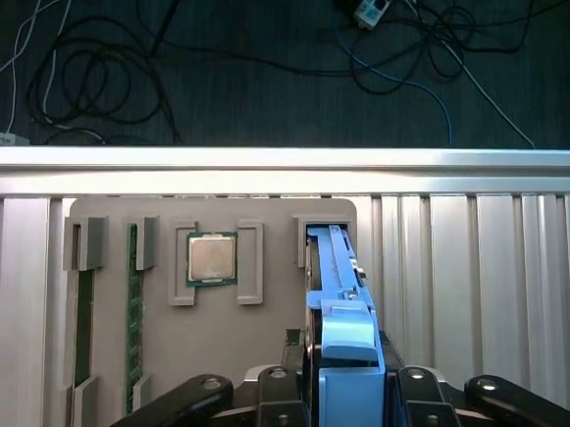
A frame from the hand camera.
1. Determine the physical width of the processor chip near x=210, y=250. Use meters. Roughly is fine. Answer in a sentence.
A grasp on the processor chip near x=210, y=250 requires a jaw opening of about 0.03 m.
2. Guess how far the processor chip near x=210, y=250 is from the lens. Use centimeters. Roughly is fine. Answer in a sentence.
Measured from the camera, the processor chip near x=210, y=250 is 27 cm away.
